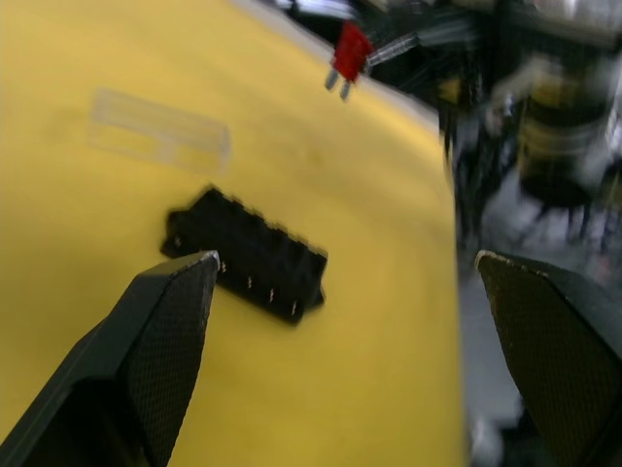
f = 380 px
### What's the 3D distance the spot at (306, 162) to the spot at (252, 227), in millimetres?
~139 mm

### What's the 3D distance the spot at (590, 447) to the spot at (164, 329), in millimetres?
~75 mm

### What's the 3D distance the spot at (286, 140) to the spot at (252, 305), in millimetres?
~190 mm

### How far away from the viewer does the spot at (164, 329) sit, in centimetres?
~6.8 cm

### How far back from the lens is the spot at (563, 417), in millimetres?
~67 mm

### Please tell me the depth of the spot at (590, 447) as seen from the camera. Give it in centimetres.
~6.2 cm

